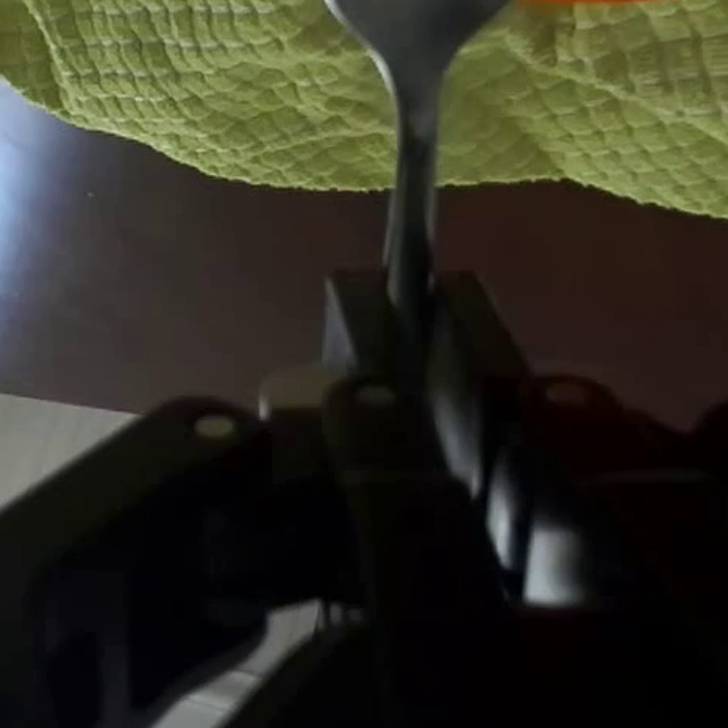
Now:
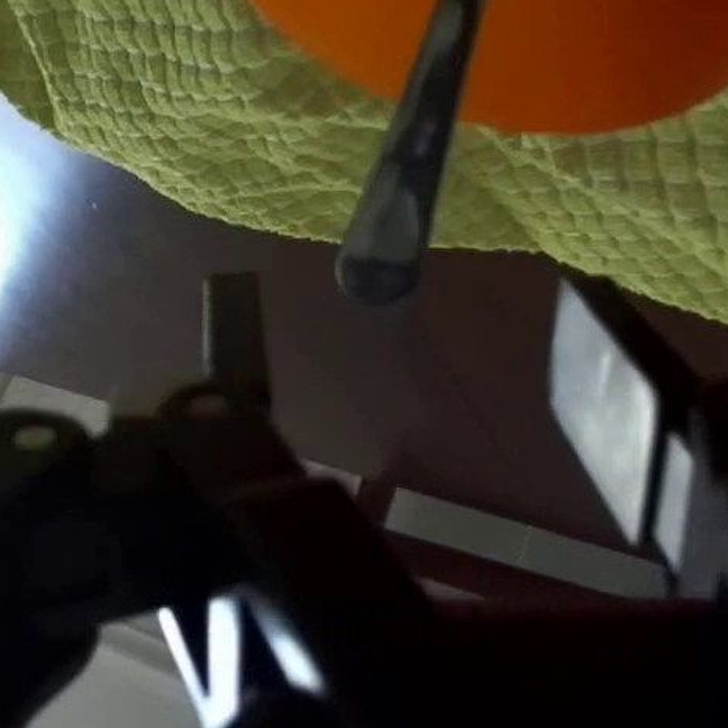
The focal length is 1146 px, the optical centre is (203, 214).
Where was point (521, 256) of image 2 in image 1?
[545, 186]
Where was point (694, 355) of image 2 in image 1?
[717, 269]
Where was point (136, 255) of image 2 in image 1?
[134, 242]
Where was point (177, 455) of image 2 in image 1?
on the gripper
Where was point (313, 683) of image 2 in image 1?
on the gripper
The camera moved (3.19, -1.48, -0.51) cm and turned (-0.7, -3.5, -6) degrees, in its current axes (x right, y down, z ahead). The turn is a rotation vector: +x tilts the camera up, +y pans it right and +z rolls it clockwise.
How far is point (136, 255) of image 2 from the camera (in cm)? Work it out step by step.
In image 1: (134, 242)
Lens distortion: small
Corrected for the turn = (134, 242) rotated by (0.7, 3.5, 6) degrees = (202, 224)
Disparity in x = 202 - 136 = 66 px
Pixels from centre = 202 - 203 = -1 px
Depth = (focal length · move right - pixels from centre · move ahead) / disparity = (1146 · 3.19 - (-1) · (-0.51)) / 66 = (3655.74 - 0.51) / 66 = 3655.23 / 66 = 55.4 cm
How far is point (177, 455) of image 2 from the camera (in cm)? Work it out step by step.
In image 1: it moves with the camera, so can't triangulate
Estimated depth ≈ 11.7 cm
